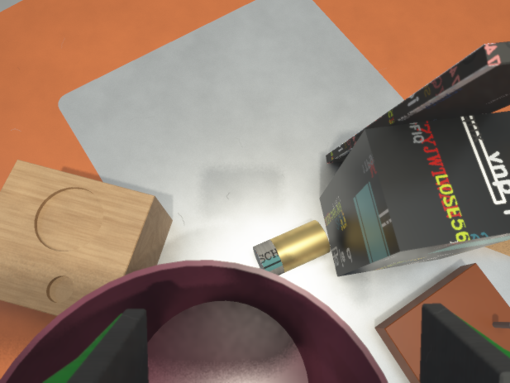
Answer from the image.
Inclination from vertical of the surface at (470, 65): 0°
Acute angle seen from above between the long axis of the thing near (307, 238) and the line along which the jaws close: 23°
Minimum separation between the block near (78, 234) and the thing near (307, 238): 6 centimeters
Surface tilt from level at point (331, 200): 90°
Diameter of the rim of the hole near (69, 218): 4 centimeters
